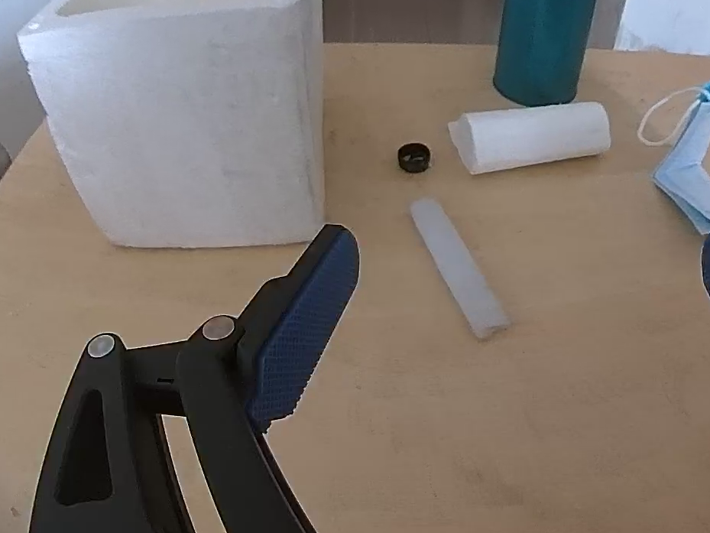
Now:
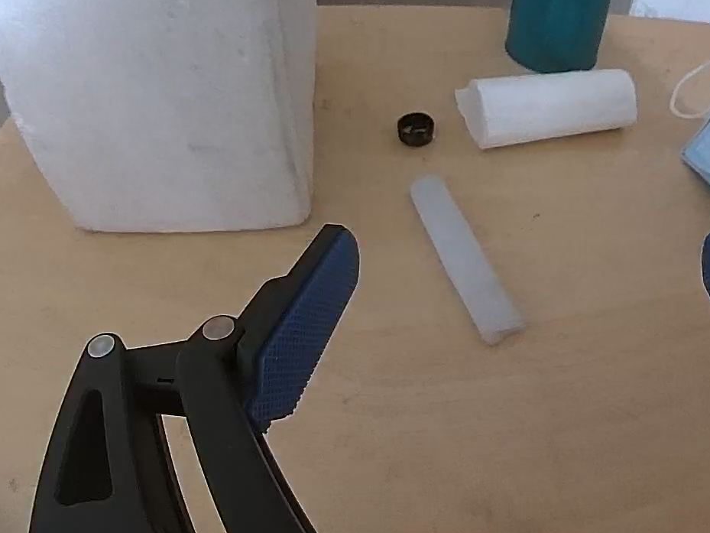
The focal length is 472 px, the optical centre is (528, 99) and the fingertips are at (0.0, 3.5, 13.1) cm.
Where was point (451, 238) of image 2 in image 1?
[446, 250]
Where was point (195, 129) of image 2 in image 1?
[227, 158]
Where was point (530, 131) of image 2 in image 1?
[515, 159]
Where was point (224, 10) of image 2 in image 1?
[258, 59]
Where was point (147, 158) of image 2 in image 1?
[181, 182]
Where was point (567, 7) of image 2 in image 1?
[548, 47]
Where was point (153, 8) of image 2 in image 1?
[196, 55]
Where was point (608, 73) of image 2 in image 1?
[585, 105]
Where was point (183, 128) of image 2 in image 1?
[217, 156]
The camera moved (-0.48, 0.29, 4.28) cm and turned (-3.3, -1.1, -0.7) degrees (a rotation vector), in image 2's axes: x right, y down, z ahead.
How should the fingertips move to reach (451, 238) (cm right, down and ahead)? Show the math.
Same point in image 1: (446, 250)
Lens distortion: too large to triangulate
Estimated depth ≈ 24.1 cm
Right of the camera ≈ -4.1 cm
Down from the camera ≈ 7.4 cm
From the fingertips = (right, down, depth) − fingertips = (-4.1, 7.4, 24.1) − (0.0, 3.5, 13.1) = (-4.1, 3.9, 11.0) cm
Between the fingers? no
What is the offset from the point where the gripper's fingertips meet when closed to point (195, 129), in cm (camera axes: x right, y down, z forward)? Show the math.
Same point in image 1: (227, 158)
Lens distortion: too large to triangulate
Estimated depth ≈ 17.3 cm
Right of the camera ≈ -15.0 cm
Down from the camera ≈ 1.4 cm
From the fingertips = (right, down, depth) − fingertips = (-15.0, 1.4, 17.3) − (0.0, 3.5, 13.1) = (-15.0, -2.1, 4.2) cm
Between the fingers? no
